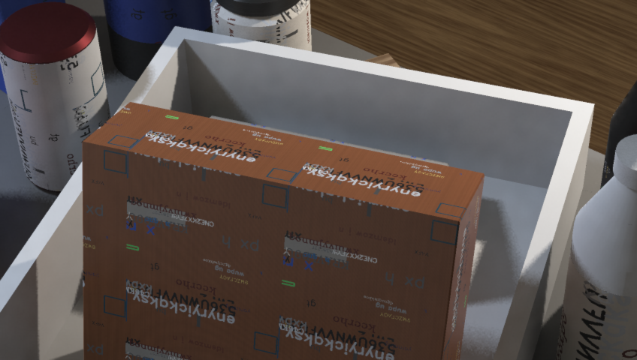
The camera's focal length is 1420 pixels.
The can @ (52, 88) to the surface at (329, 58), how far?

19.0 cm

Judging by depth only, is the can @ (52, 88) nearer to the viewer than the surface at (1, 80)?

yes

Who's farther from the camera here, the surface at (266, 321) or the surface at (329, 58)?

the surface at (329, 58)

Report the point-to-point distance between the surface at (0, 94) and the surface at (491, 202).

38.4 cm

Which is closer: the surface at (178, 307), the surface at (0, 94)?

the surface at (178, 307)

i need the depth for the surface at (491, 202)

97.0 cm

Is the gap between the camera and the surface at (566, 235) smaller than 40 cm?

no

